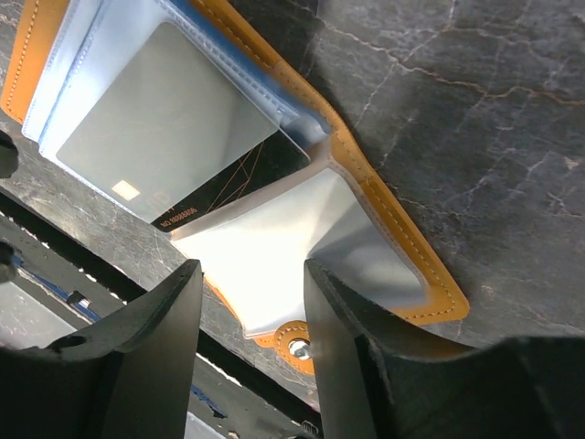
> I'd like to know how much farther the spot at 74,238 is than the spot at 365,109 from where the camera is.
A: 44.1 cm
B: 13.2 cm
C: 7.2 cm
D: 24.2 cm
B
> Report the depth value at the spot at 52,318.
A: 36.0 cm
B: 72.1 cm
A
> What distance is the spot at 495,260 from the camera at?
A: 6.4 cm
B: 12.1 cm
B
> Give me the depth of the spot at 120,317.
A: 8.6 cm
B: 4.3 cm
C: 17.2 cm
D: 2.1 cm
A
